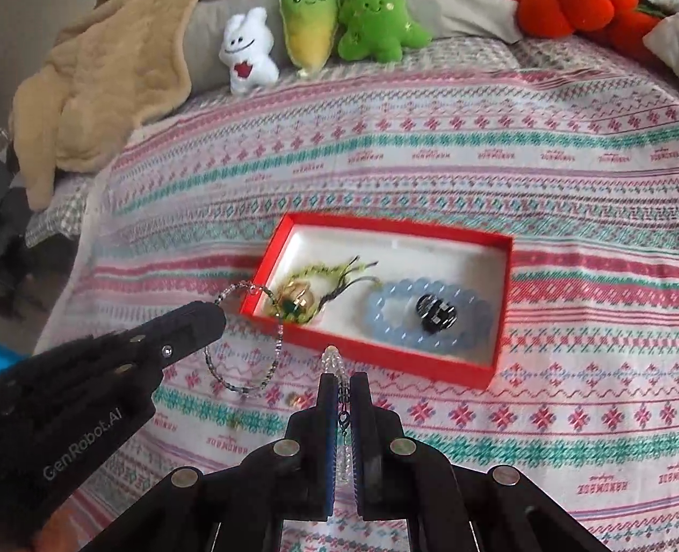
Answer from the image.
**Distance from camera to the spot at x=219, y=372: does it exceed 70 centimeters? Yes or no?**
no

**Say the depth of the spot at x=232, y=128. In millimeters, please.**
458 millimeters

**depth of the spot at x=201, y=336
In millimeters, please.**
142 millimeters

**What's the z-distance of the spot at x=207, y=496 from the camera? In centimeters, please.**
6.1 centimeters

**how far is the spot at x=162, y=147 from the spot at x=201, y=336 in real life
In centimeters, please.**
52.8 centimeters

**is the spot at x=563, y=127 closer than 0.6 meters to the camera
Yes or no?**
yes

